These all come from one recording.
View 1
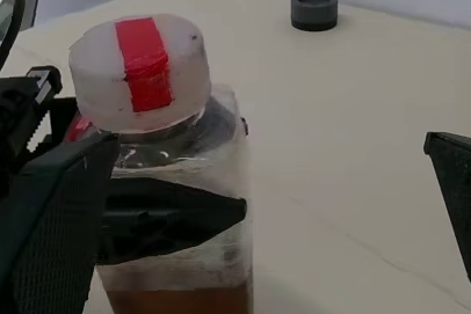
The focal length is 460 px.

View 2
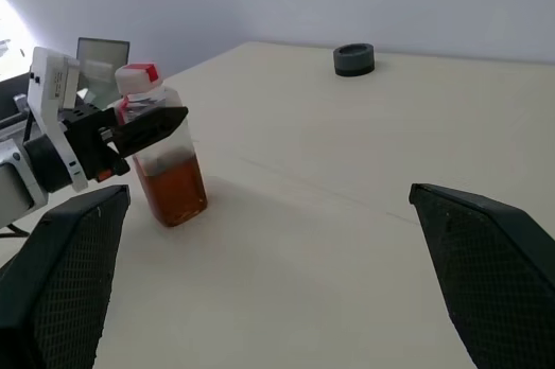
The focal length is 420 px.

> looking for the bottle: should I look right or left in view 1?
Left.
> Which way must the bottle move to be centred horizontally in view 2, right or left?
Right.
